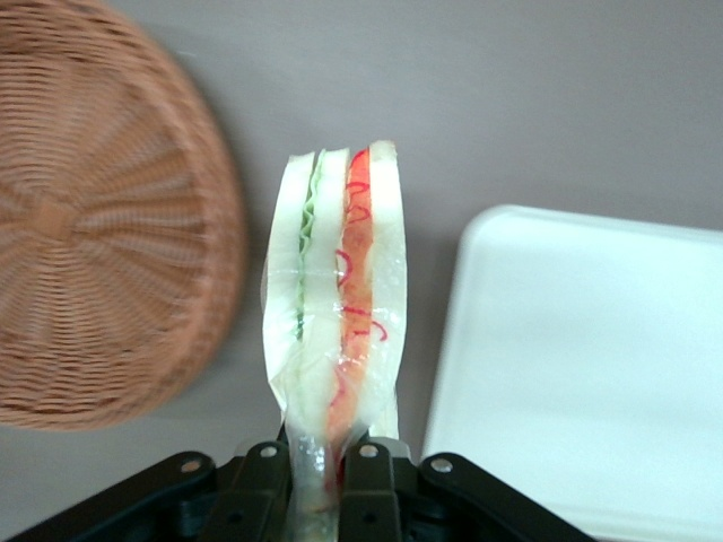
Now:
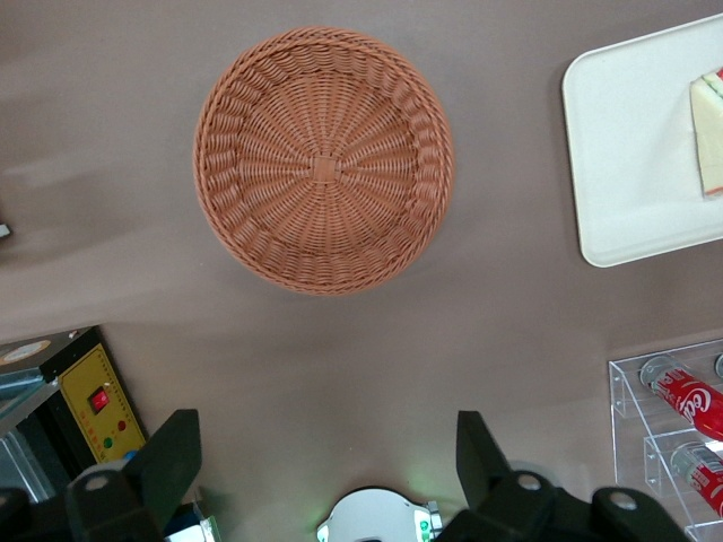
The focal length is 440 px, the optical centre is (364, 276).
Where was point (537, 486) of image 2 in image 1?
on the gripper
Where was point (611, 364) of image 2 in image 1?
out of view
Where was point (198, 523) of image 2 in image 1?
out of view
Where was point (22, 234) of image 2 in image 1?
out of view
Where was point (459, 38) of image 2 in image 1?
[331, 105]
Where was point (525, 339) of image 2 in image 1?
out of view
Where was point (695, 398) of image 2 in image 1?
out of view
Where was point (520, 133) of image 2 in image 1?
hidden
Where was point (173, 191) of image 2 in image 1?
out of view
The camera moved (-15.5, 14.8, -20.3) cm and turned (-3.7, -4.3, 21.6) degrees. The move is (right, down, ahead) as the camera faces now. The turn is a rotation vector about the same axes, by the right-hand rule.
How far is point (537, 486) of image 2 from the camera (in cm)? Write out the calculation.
Same point in image 1: it moves with the camera, so can't triangulate
Estimated depth ~ 10.2 cm
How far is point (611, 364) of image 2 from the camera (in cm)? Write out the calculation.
Same point in image 1: out of view, so can't triangulate
Estimated depth ~ 63.0 cm
